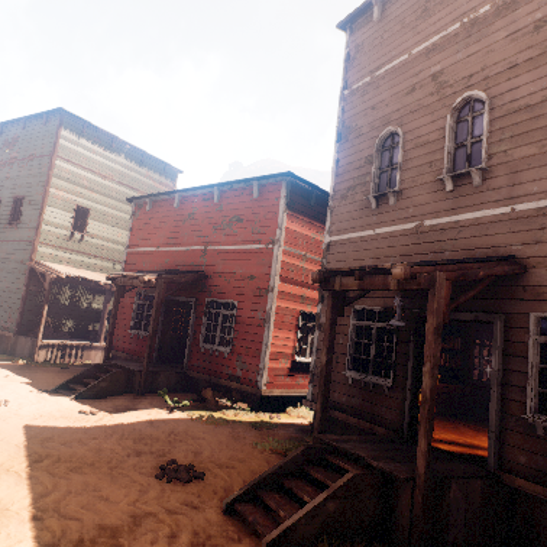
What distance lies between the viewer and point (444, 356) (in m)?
13.5

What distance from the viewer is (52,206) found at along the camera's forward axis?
19.9 meters

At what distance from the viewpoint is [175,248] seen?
53.5ft

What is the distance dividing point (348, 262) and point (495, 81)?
4.69 meters

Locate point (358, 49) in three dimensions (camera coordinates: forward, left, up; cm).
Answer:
(1211, -219, 592)

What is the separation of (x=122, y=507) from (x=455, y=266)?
5669 mm

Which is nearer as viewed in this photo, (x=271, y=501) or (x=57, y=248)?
(x=271, y=501)

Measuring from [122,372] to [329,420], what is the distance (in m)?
6.13

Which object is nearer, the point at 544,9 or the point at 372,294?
the point at 544,9

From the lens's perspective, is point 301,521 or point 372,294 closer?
point 301,521

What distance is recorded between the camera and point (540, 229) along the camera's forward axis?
24.1ft

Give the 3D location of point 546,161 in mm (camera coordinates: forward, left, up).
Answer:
(7396, -4137, 1746)

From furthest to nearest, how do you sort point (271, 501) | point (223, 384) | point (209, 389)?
1. point (223, 384)
2. point (209, 389)
3. point (271, 501)

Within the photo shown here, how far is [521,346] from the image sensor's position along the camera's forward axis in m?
7.32

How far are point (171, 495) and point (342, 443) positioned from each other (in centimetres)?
273

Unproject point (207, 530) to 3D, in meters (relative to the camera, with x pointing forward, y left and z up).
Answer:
(6.05, 0.87, -3.26)

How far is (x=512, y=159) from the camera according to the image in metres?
7.87

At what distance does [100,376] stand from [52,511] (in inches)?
319

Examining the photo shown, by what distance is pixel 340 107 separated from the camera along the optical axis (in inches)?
486

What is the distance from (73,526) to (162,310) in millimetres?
10761

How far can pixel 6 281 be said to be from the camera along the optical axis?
19866 millimetres

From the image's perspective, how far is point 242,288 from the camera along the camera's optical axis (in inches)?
548

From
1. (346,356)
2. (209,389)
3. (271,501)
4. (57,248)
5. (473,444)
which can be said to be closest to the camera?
(271,501)
